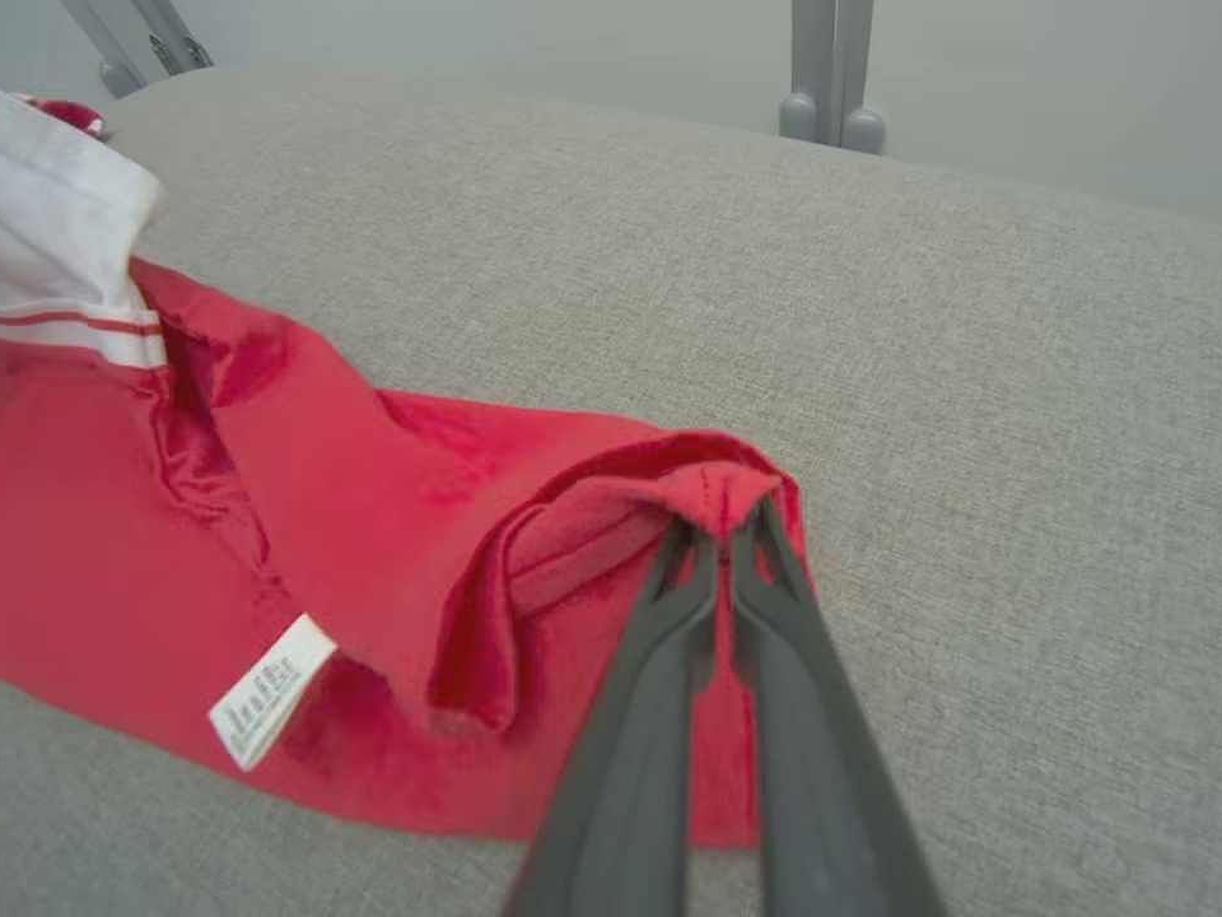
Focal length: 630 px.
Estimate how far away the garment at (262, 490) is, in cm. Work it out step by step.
Actual size ≈ 13.7 cm
Edge pixels: (145, 739), (331, 347)
Size in the image = √((331 - 145)² + (739 - 347)²) = 434 px
Distance = focal length × actual size / size in the image = 630 × 13.7 / 434 = 19.9 cm
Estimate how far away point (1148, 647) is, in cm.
16.9
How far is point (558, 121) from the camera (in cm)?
37.5
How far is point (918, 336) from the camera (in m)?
0.239
